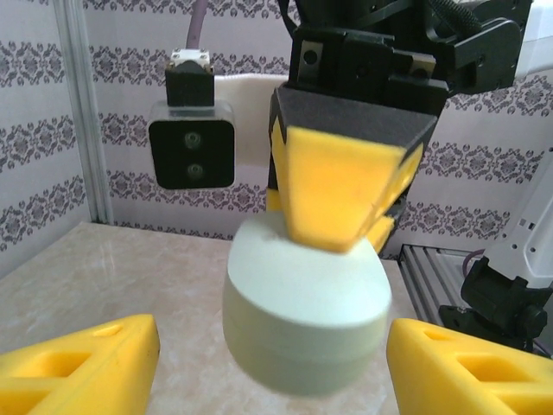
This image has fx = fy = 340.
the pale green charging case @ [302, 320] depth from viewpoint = 0.069 meters
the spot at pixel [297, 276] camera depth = 0.079 meters
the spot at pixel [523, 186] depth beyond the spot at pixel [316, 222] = 0.589 meters
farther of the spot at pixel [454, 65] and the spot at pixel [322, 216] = the spot at pixel [454, 65]
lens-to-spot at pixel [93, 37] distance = 0.679 meters
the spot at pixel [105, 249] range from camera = 0.681 meters
